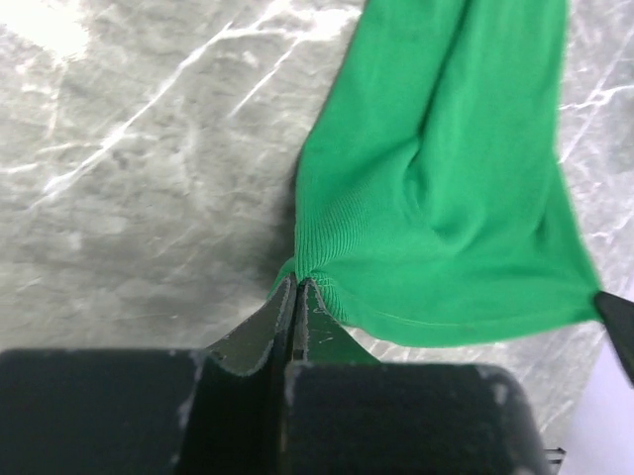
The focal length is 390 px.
### Give the depth of the surface at (214,87) relative to the camera. Report lengths in millimeters.
roughly 185mm

### Along the viewing direction, how far away is the surface at (417,46) (millimeters)?
roughly 252mm

### What depth does the camera see the surface at (293,414) at (millimeters)?
roughly 31mm

### From the surface at (58,209), how far is the surface at (259,200) (millimeters)?
roughly 93mm

### Let me check the distance from the surface at (293,414) to the surface at (162,26). Report lengths in millimeters.
roughly 184mm

### In three-dimensional space, how far apart are the surface at (214,87) and the surface at (346,157) (millimeters)?
roughly 89mm

